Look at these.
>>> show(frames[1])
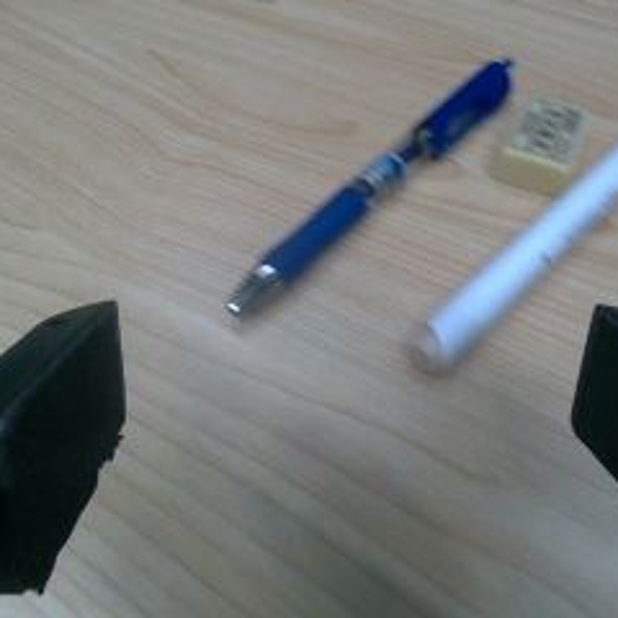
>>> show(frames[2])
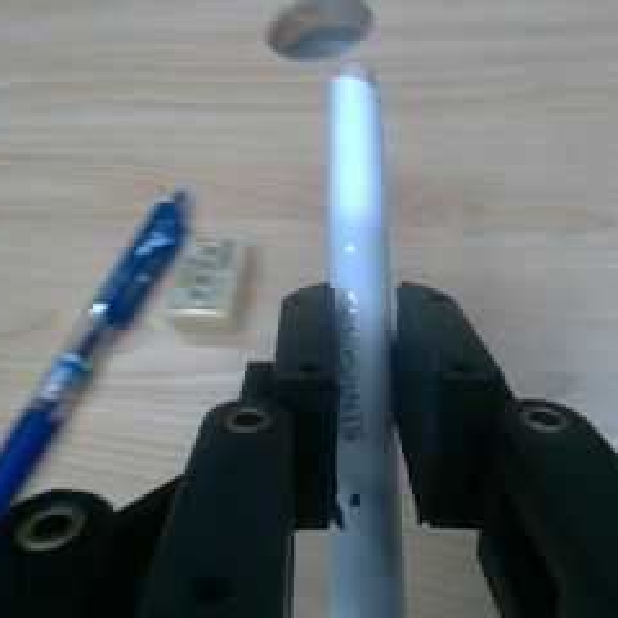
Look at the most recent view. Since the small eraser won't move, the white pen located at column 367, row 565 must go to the left in the image to meet it.
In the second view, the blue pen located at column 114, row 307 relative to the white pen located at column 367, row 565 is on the left.
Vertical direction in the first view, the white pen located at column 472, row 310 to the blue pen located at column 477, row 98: up.
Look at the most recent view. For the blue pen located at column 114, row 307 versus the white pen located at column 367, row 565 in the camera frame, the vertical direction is up.
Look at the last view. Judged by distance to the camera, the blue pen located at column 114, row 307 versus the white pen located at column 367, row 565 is farther.
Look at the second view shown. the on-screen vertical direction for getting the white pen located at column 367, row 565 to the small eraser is up
